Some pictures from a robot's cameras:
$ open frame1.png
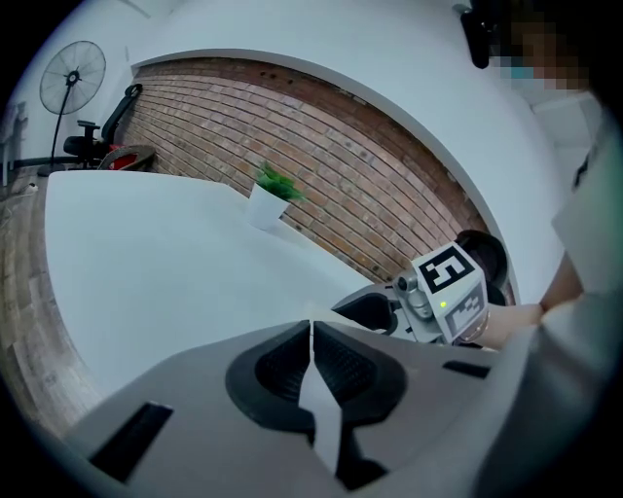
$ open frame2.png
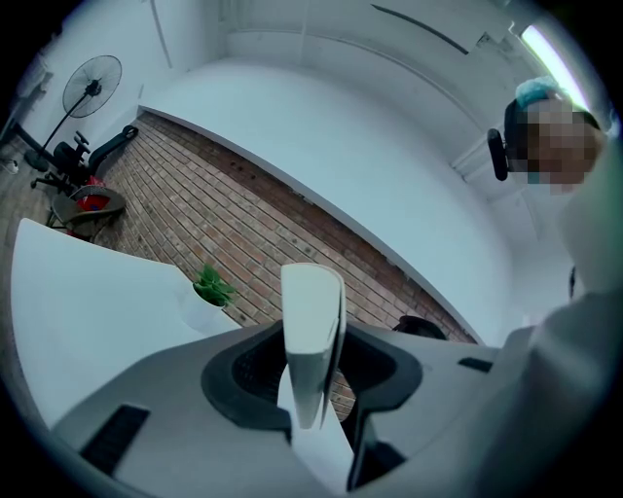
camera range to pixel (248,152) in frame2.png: 72.7 cm
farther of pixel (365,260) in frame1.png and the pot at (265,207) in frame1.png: pixel (365,260) in frame1.png
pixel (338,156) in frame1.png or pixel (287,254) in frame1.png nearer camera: pixel (287,254) in frame1.png
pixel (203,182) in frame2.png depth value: 77.4 cm
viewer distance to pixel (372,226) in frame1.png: 70.3 cm
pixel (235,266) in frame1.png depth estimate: 20.5 cm
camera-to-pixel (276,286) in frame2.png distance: 71.4 cm
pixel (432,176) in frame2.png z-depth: 95.1 cm
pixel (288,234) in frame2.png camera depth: 78.5 cm
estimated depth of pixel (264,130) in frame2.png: 77.1 cm
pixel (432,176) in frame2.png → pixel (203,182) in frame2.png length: 171.5 cm
